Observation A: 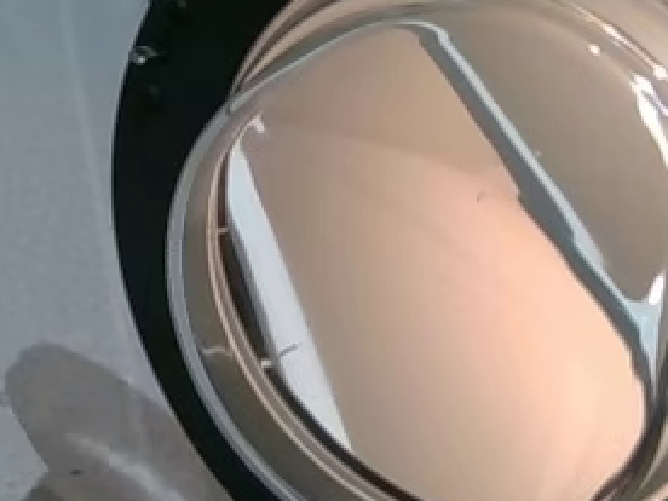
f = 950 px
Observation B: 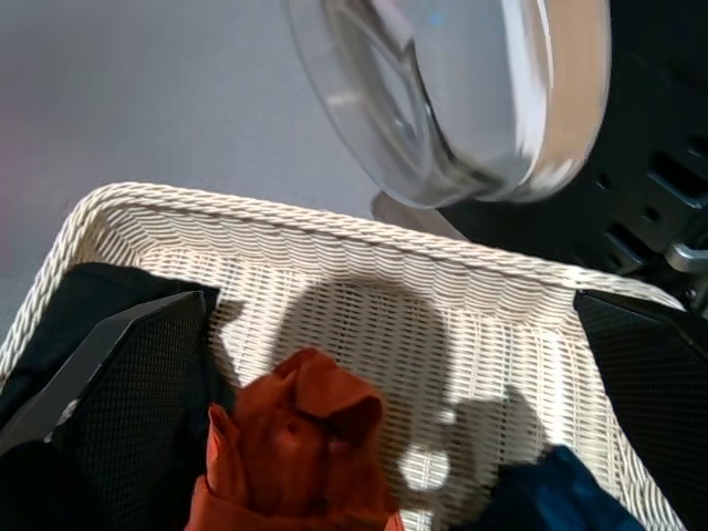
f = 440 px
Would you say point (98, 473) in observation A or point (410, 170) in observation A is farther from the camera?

Point (98, 473) in observation A

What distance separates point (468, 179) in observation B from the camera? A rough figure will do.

Roughly 25 cm

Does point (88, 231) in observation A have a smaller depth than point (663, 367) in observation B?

No

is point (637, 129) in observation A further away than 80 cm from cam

No

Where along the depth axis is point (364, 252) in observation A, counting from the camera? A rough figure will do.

Roughly 41 cm

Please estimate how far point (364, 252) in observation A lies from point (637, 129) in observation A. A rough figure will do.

Roughly 12 cm

